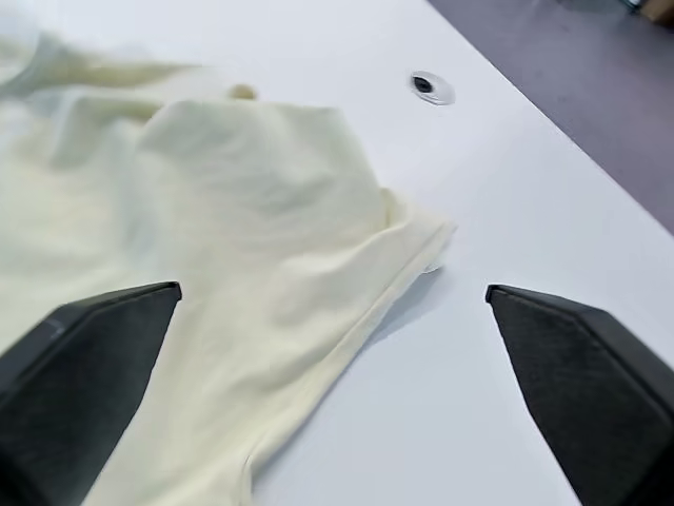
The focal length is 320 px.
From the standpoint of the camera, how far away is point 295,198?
0.223 meters

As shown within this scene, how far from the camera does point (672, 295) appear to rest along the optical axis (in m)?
0.287

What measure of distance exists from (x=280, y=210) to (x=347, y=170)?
59 millimetres

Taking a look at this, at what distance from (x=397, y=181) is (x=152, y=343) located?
9.17 inches

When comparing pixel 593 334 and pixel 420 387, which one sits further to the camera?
pixel 420 387

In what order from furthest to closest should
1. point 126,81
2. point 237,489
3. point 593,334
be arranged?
point 126,81
point 237,489
point 593,334

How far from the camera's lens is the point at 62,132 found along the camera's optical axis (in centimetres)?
21.3

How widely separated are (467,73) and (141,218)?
40.6 cm

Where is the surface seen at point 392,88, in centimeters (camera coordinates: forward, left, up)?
(34.4, -6.0, 19.6)

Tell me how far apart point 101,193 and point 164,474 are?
0.556 ft

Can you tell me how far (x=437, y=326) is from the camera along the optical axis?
214 millimetres

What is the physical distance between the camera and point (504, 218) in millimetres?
284

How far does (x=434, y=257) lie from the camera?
0.235m

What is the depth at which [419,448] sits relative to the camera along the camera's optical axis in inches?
6.90

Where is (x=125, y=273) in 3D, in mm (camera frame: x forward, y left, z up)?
(182, 119, -1)

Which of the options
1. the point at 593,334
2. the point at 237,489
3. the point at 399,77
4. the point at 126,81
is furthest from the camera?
the point at 399,77

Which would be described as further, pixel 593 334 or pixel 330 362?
pixel 330 362

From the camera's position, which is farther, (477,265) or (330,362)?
(477,265)

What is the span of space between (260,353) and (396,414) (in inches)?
3.31

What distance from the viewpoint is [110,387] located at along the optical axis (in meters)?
0.069

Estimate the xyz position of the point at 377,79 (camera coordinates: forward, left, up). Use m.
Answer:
(0.344, -0.044, 0.205)

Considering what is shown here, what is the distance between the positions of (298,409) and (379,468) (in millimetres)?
51

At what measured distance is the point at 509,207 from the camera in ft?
0.966
